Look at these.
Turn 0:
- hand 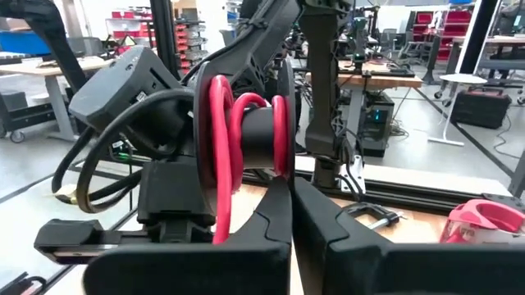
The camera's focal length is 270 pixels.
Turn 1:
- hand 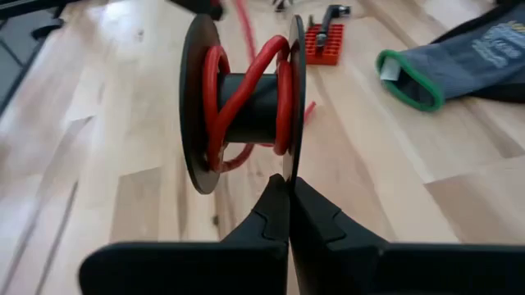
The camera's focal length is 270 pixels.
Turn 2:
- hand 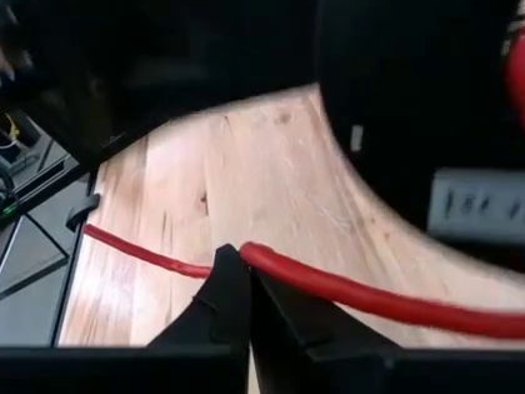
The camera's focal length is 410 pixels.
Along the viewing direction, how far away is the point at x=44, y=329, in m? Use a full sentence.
The camera is separated from the point at x=44, y=329 by 1.72 m.

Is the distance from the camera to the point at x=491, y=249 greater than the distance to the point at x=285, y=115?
No

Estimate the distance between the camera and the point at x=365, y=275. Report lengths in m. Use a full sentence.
The camera's distance to the point at x=365, y=275 comes out to 0.27 m.

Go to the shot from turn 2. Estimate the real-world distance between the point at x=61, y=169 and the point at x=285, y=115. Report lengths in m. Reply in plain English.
Straight-line distance, the point at x=61, y=169 to the point at x=285, y=115: 0.40 m.

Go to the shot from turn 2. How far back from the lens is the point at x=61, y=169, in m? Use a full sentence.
The distance from the camera to the point at x=61, y=169 is 0.62 m.

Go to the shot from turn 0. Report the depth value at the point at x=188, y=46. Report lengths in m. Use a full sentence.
From the lens, the point at x=188, y=46 is about 5.31 m away.

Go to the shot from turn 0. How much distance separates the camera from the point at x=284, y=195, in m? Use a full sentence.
Measured from the camera, the point at x=284, y=195 is 0.08 m away.

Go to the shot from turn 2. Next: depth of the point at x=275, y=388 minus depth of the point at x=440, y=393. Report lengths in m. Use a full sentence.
How much farther the point at x=275, y=388 is than the point at x=440, y=393 from the camera: 0.04 m.

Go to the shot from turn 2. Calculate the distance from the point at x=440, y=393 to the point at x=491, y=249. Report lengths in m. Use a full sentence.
The distance from the point at x=440, y=393 to the point at x=491, y=249 is 0.03 m.

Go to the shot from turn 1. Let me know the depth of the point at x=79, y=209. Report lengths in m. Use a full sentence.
The point at x=79, y=209 lies at roughly 0.25 m from the camera.

